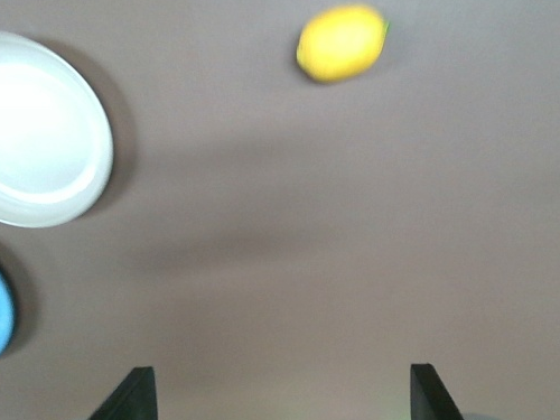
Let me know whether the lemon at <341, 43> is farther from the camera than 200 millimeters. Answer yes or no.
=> Yes.
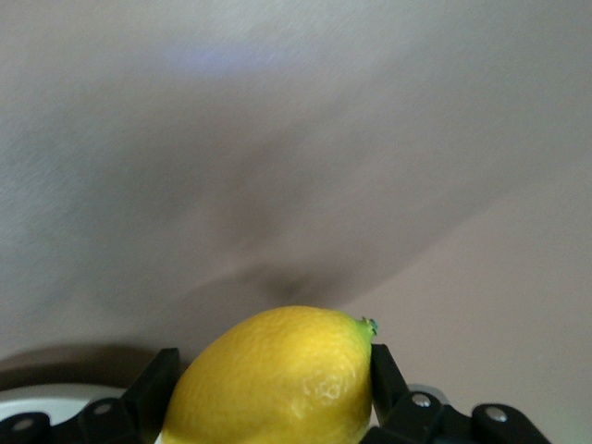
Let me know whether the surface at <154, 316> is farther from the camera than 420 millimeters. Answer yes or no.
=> No.
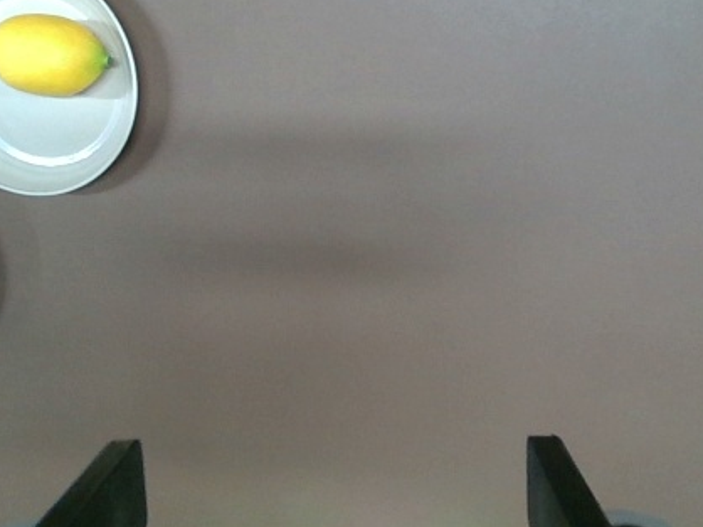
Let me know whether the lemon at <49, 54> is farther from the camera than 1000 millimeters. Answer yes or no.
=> No.
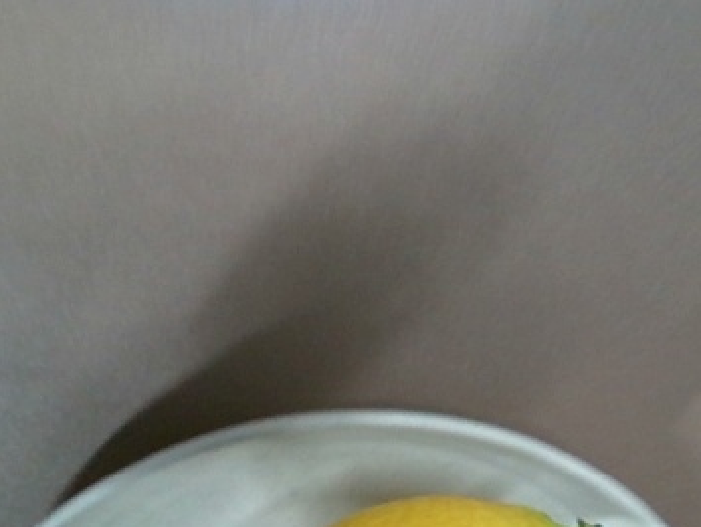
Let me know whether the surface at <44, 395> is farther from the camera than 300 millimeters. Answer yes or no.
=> No.
